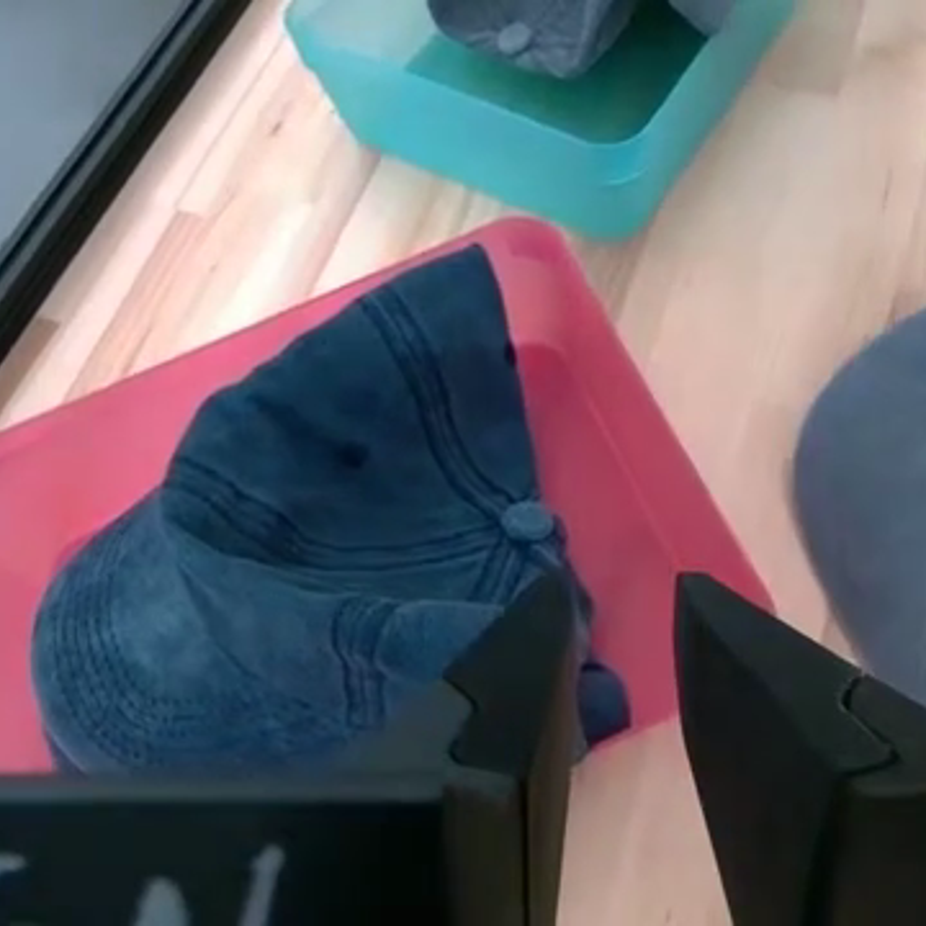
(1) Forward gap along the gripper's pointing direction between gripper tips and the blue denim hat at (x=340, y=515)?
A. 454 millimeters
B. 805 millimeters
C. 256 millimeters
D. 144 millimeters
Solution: D.
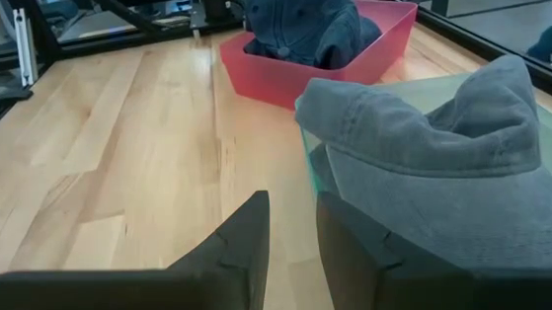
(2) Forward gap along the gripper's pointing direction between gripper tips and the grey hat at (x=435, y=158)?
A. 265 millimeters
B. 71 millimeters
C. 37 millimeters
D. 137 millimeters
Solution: B.
